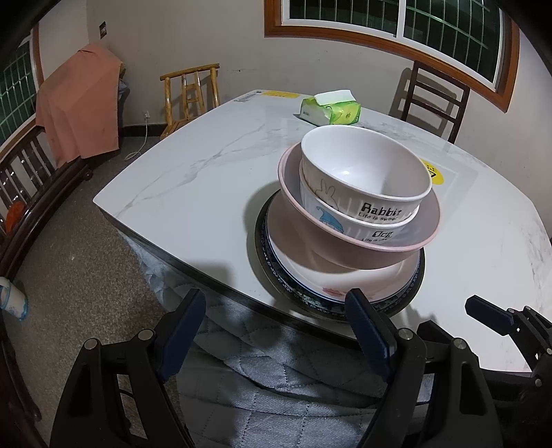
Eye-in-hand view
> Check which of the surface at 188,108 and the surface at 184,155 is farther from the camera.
surface at 188,108
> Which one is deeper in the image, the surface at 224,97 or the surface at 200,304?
surface at 224,97
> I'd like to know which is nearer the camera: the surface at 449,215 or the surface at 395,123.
surface at 449,215
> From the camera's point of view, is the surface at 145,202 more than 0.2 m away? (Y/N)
Y
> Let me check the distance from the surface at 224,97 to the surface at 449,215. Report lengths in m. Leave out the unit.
1.517
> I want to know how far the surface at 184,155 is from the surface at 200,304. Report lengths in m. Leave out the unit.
0.367
